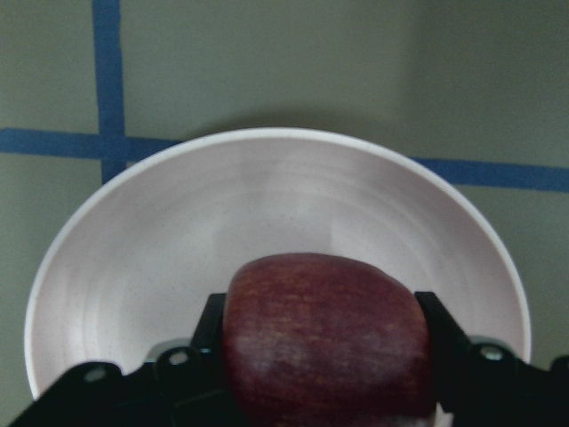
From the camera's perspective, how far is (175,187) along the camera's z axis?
0.15 metres

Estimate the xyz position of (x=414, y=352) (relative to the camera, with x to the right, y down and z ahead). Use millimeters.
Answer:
(35, 40, 117)

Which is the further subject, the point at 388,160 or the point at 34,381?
the point at 34,381

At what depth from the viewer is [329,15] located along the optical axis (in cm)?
14.7

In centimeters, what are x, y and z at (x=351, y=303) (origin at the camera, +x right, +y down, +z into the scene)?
(1.8, 2.7, 12.2)

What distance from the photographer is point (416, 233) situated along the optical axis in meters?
0.16

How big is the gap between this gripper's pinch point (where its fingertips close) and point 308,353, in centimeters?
4.6

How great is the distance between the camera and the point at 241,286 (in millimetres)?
132

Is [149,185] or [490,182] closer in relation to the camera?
[149,185]

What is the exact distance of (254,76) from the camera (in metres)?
0.15

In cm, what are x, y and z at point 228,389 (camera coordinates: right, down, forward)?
(-1.7, 4.8, 11.4)

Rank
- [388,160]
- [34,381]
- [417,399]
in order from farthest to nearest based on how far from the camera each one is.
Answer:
1. [34,381]
2. [388,160]
3. [417,399]

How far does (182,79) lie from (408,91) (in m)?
0.08

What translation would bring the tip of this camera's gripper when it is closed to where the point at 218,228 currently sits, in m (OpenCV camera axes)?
(-0.041, -0.032, 0.008)

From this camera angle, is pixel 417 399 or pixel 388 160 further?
pixel 388 160

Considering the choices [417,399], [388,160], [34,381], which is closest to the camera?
[417,399]

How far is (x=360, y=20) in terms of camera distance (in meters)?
0.15

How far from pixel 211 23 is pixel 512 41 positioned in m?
0.11

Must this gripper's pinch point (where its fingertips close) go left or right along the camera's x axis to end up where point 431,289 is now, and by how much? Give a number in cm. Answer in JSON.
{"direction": "right", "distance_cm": 4.8}

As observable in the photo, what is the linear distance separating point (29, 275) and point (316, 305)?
134 millimetres

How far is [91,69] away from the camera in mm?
152

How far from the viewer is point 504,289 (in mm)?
157

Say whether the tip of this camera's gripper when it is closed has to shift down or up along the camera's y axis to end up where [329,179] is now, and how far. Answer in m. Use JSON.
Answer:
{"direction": "up", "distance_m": 0.051}

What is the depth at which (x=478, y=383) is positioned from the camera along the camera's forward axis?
94mm

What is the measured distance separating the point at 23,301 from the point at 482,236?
0.19 m

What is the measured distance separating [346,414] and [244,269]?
0.182 ft

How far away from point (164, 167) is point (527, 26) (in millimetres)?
139
